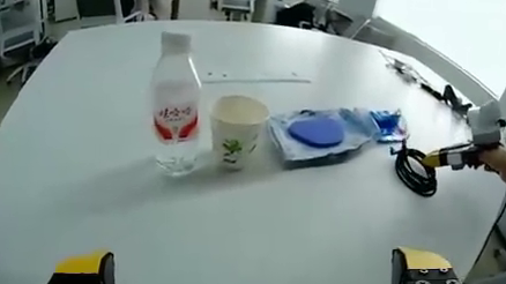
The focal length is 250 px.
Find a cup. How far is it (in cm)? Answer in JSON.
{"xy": [238, 114], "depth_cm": 31.0}
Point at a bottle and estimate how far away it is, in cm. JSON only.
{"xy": [177, 86], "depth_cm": 21.9}
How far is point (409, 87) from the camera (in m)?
0.837
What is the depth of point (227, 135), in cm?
29.1
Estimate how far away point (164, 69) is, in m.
0.212
